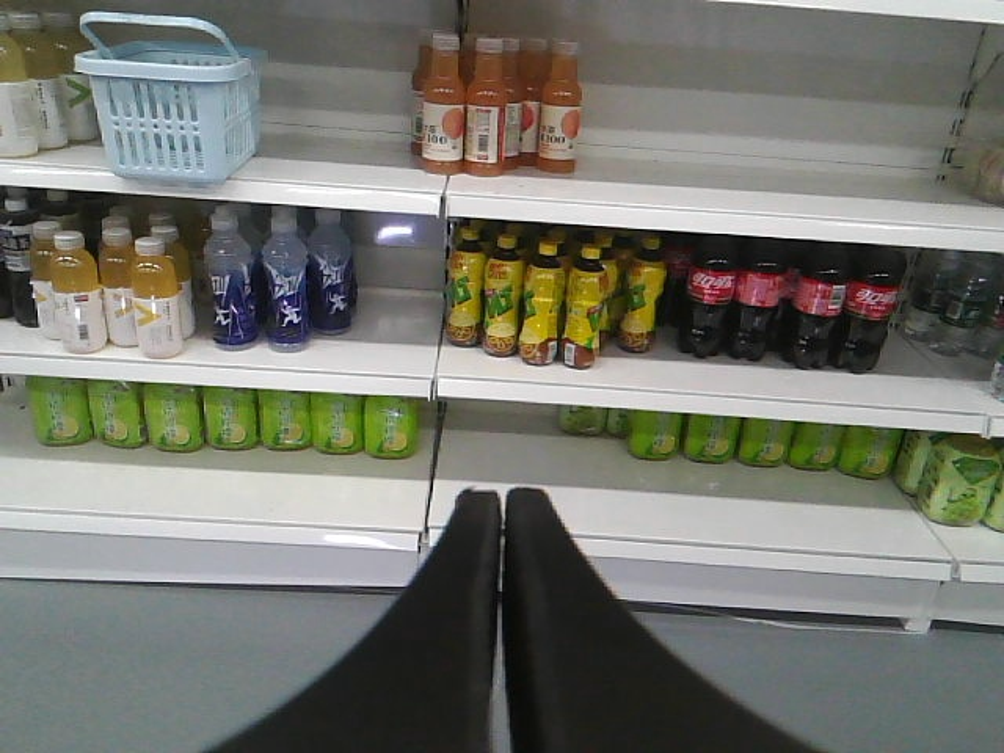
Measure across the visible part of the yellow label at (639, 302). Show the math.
Real size ≈ 12.9 cm
Edge pixels: (633, 333), (649, 263)
Apparent size = √((649 - 633)² + (333 - 263)²) = 72 px
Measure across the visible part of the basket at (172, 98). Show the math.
Real size ≈ 23.7 cm
Edge pixels: (93, 93), (259, 104)
Apparent size = √((259 - 93)² + (104 - 93)²) = 166 px
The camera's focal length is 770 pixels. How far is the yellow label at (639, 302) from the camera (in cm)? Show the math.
Depth = focal length × real size / apparent size = 770 × 12.9 / 72 = 138.0 cm
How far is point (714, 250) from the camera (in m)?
1.311
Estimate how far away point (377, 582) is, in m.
1.367
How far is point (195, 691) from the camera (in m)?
1.162
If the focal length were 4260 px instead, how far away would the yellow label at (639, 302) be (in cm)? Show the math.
Depth = focal length × real size / apparent size = 4260 × 12.9 / 72 = 763.2 cm
